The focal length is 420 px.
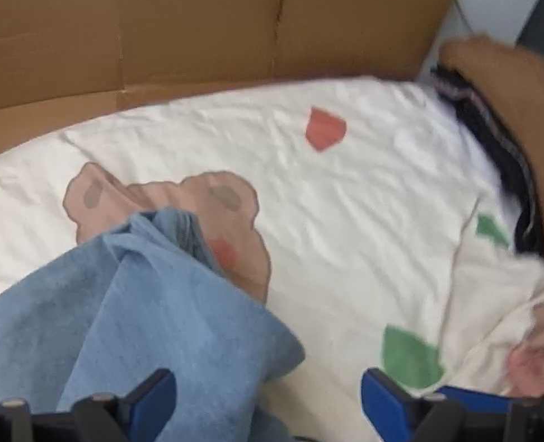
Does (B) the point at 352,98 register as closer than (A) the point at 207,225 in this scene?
No

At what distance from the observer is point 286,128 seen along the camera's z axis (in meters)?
0.494

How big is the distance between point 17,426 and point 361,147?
468 millimetres

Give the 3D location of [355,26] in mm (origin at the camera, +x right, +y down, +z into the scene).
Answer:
(109, -264, 511)

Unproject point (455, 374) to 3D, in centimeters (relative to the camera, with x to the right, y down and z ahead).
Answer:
(16.5, 13.2, 32.9)

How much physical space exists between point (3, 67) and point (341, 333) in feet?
1.755

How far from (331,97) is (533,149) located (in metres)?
0.263

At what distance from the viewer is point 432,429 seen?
0.255ft

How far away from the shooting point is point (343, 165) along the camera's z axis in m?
0.470

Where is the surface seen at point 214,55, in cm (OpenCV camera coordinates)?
(-7.6, -22.3, 52.9)

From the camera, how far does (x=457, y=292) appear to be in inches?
15.05

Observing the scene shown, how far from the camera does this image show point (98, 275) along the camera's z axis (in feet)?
1.042

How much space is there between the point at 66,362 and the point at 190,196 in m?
0.202

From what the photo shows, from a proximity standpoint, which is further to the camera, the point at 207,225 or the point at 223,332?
the point at 207,225

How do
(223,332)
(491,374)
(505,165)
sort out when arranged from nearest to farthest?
(223,332) < (491,374) < (505,165)

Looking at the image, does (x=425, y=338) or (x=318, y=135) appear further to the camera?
(x=318, y=135)

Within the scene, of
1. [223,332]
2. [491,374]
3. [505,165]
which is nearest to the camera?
[223,332]

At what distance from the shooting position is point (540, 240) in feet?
1.299

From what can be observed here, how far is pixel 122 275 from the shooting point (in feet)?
0.863

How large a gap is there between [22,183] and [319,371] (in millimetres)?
356

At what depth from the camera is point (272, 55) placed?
1.785 feet

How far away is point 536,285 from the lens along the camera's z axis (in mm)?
388

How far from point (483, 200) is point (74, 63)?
1.800ft
